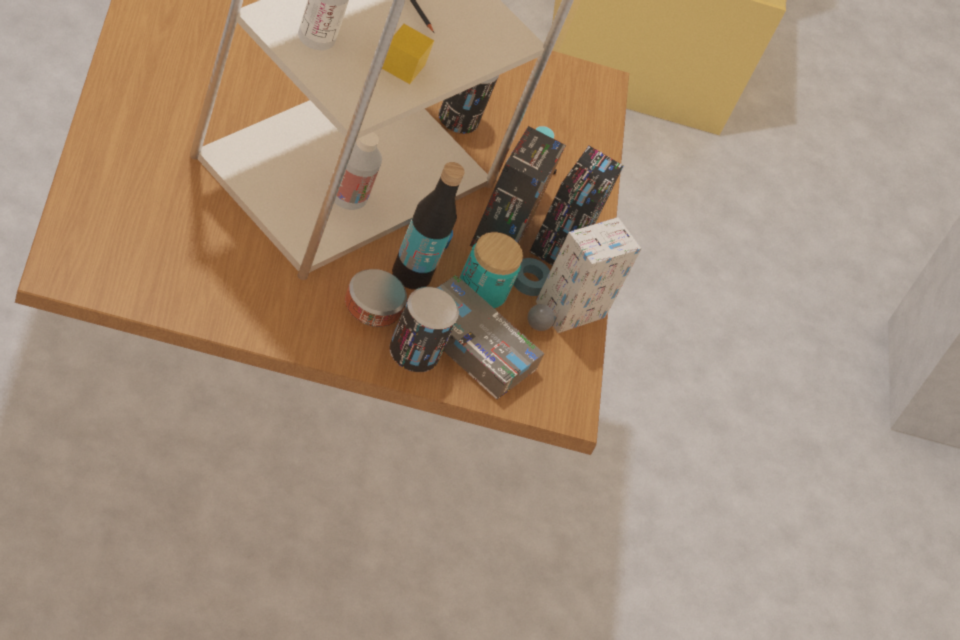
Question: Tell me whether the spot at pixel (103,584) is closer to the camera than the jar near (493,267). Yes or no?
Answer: No.

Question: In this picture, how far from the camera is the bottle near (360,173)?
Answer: Approx. 325 cm.

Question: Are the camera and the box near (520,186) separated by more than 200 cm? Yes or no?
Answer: Yes.

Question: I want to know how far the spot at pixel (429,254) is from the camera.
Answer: Approx. 320 cm.

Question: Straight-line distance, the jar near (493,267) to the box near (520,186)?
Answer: Approx. 13 cm.

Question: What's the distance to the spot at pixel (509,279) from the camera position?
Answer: Approx. 323 cm.

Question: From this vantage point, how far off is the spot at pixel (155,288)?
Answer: Approx. 313 cm.

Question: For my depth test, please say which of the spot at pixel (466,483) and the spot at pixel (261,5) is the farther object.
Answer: The spot at pixel (466,483).

